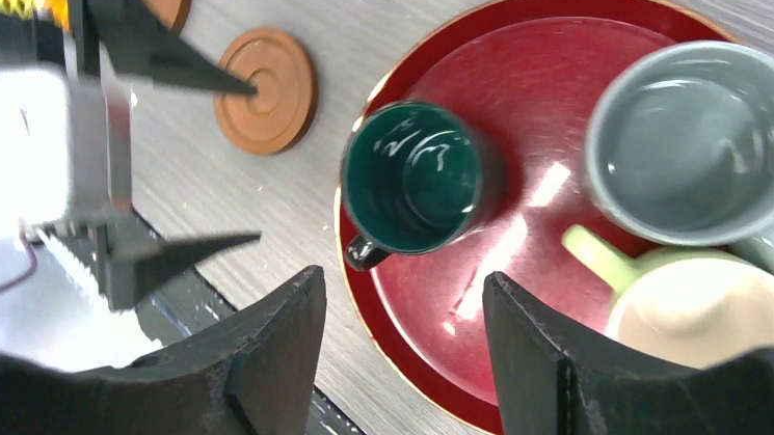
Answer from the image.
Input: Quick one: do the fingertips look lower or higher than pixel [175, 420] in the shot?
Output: Higher
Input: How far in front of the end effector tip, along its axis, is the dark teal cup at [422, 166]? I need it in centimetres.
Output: Around 16.9 cm
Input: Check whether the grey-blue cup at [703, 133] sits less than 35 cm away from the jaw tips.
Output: Yes
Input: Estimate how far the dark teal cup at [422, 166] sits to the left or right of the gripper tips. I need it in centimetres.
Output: Right: 1.1 cm
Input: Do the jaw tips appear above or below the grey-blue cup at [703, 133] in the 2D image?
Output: Below
